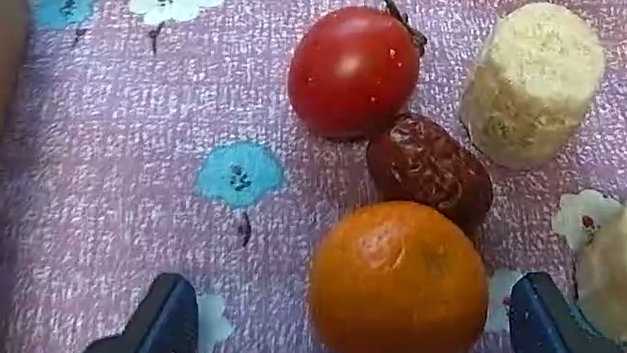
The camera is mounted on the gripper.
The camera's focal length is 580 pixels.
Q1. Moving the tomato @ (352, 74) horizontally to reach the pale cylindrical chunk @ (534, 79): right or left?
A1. Right.

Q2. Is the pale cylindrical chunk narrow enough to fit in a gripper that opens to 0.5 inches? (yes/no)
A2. No.

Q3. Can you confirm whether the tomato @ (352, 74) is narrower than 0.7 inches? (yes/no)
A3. No.

